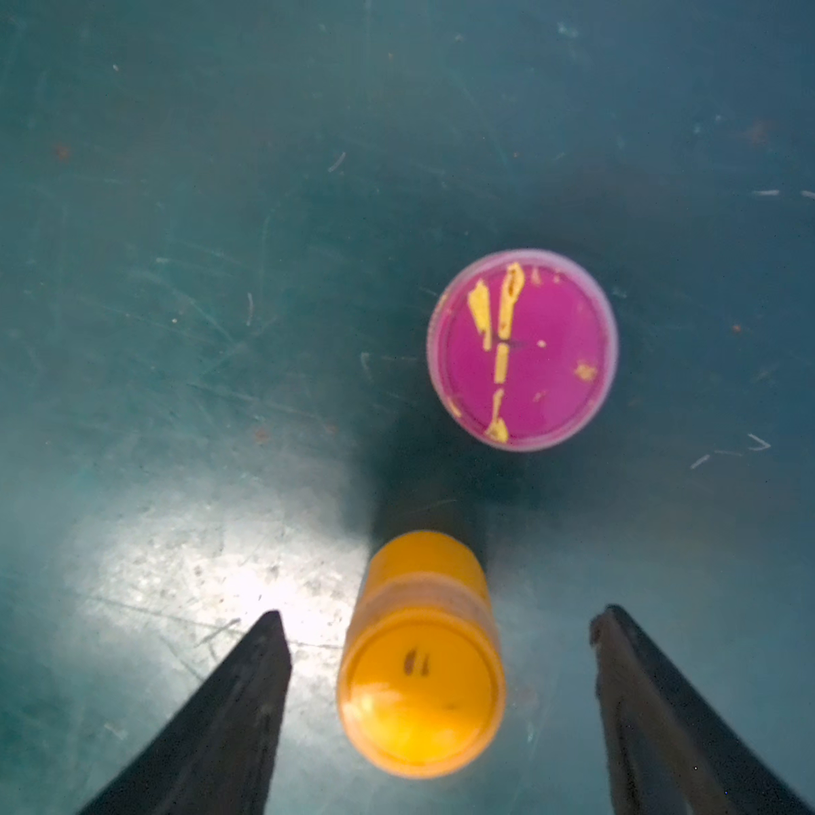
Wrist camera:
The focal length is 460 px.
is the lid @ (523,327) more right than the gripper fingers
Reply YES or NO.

YES

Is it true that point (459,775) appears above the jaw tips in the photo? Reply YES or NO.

NO.

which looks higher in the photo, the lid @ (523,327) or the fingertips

The lid @ (523,327) is higher in the photo.

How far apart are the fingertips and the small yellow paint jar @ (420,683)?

The small yellow paint jar @ (420,683) is 0.4in away.

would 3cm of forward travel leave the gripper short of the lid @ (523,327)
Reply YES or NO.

NO

